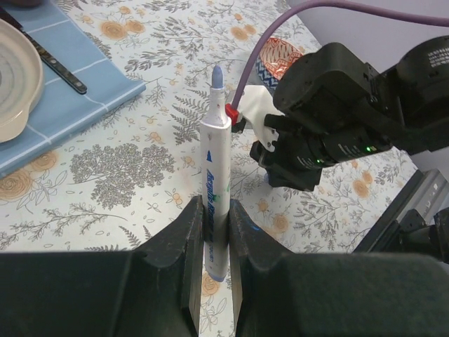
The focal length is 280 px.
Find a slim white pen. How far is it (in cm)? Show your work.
Location: (215, 123)
Edge pixels: (202, 173), (229, 173)
Apparent size = 229 - 202 = 27 px
True size: about 1.1 cm
Depth = focal length * true size / apparent size = 280 * 1.1 / 27 = 11.4 cm
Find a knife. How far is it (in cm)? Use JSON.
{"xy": [47, 59], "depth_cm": 36.4}
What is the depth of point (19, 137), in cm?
30.7
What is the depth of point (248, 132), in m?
0.473
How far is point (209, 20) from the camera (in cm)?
55.5
